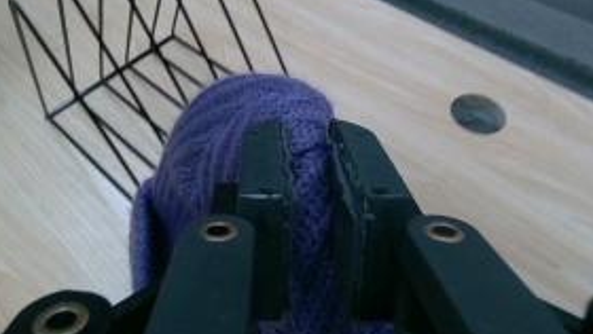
The grommet has a width of 0.048 metres.
As far as I can tell, the grommet is 0.424 metres from the camera.
